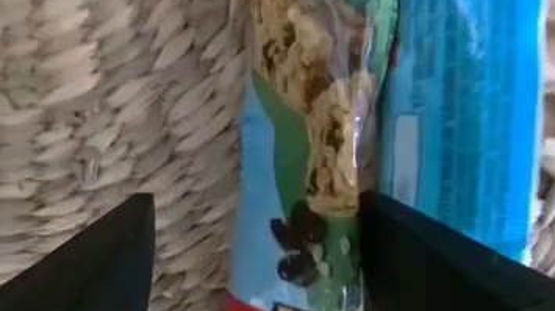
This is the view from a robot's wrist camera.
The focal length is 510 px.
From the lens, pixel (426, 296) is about 3.3 inches away.
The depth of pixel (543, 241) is 5.8 inches.
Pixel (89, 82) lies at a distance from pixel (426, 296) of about 3.4 inches.
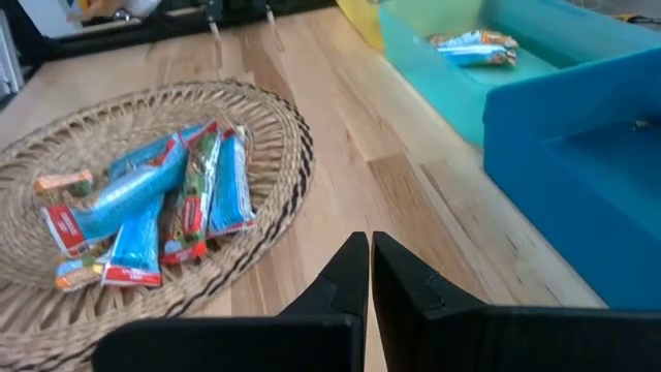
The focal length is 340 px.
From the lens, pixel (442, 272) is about 9.2 inches away.
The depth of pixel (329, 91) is 17.1 inches.
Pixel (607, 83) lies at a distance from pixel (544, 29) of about 6.7 inches.
